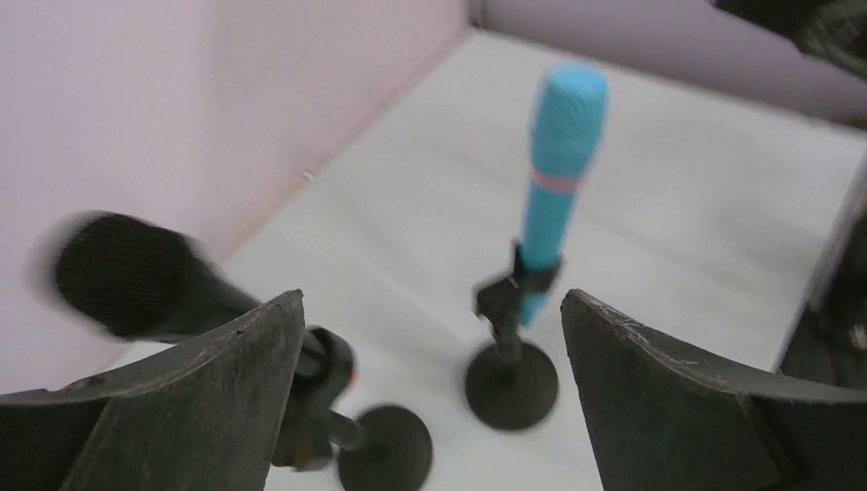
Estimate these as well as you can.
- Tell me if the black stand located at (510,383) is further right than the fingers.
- yes
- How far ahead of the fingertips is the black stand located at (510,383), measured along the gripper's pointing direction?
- about 4.9 inches
